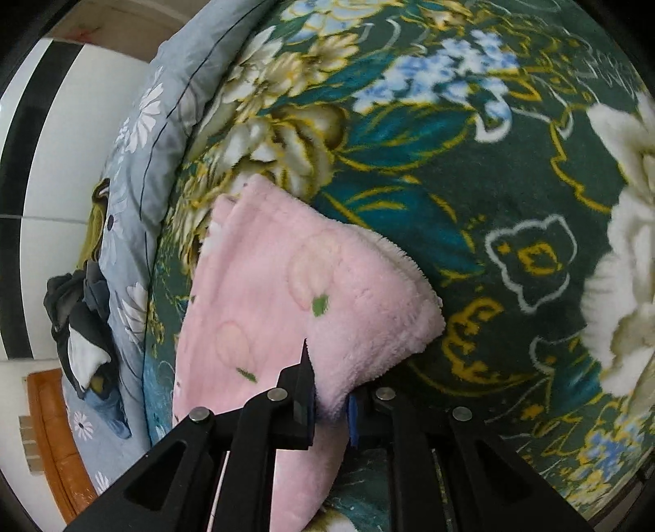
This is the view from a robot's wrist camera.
the spot at 374,230 distance to camera: 15.0 cm.
camera depth of the blanket at 491,205: 11.3 cm.
measured depth of the spot at 152,231: 30.0 cm.
measured distance the spot at 353,80 to the blanket at 491,205: 14.5 cm.
the spot at 453,179 depth (from camera): 12.4 cm.
3D distance between the spot at 152,231 and the spot at 129,320: 16.6 cm.
the spot at 412,180 depth: 13.7 cm.
